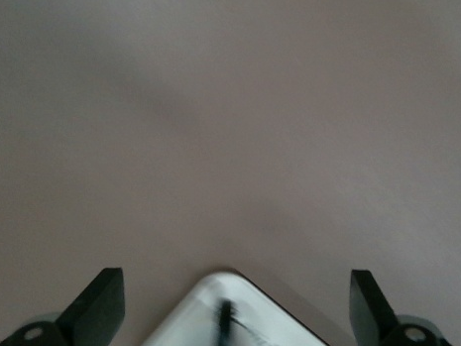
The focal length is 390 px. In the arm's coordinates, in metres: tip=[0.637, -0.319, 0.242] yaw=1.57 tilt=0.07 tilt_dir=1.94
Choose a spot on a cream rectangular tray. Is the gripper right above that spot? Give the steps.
Cream rectangular tray: pixel (249, 324)
Spot straight below the gripper: (237, 190)
Gap right in the image ~ 0.009 m
Gap up in the image ~ -0.147 m
Image right, in the arm's axes = (cos(yaw), sin(yaw)) = (cos(1.57), sin(1.57)) = (0.001, 1.000)
Image up, in the arm's axes = (-sin(yaw), cos(yaw)) = (-1.000, 0.001)
Move = gap right * image right + gap up * image up = 0.009 * (0.001, 1.000) + (-0.147) * (-1.000, 0.001) = (0.147, 0.009) m
New position = tip + move = (0.637, -0.319) + (0.147, 0.009) = (0.784, -0.310) m
Distance to move = sqrt(0.147**2 + 0.009**2) = 0.147 m
Lined up (within 0.02 m)? 0.147 >= 0.02, so no
